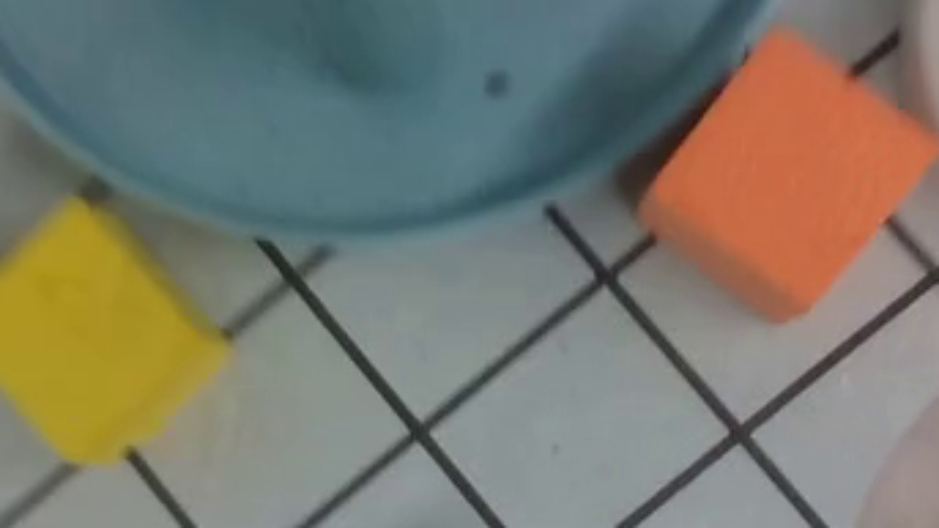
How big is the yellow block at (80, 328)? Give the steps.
Actual span ≈ 4.2 cm
Edge pixels: (10, 258), (169, 417)
Span in the image = sqrt((169 - 10)^2 + (417 - 258)^2) = 225 px
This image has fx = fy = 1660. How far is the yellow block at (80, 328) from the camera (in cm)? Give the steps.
Depth = focal length * actual span / span in the image = 1660 * 4.2 / 225 = 31.0 cm
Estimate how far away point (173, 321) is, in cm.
30.4
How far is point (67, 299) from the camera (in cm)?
30.6
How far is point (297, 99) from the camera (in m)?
0.34
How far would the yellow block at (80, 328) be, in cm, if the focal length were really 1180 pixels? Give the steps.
Depth = focal length * actual span / span in the image = 1180 * 4.2 / 225 = 22.0 cm
